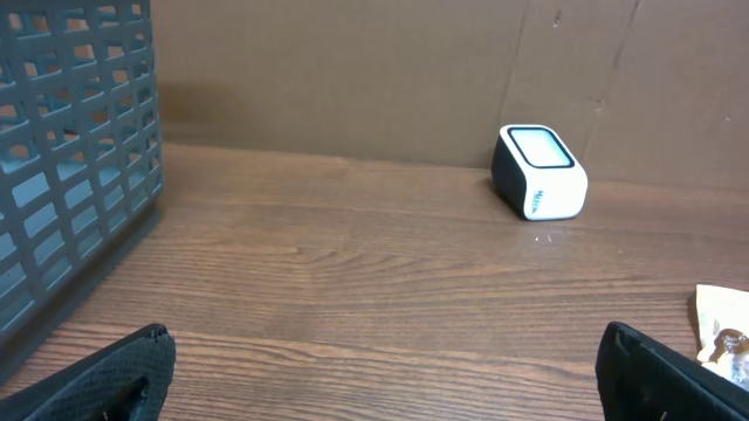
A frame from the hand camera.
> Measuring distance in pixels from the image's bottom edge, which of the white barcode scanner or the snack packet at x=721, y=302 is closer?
the snack packet
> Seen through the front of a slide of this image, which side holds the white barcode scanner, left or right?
right
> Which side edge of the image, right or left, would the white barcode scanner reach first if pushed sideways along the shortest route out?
right
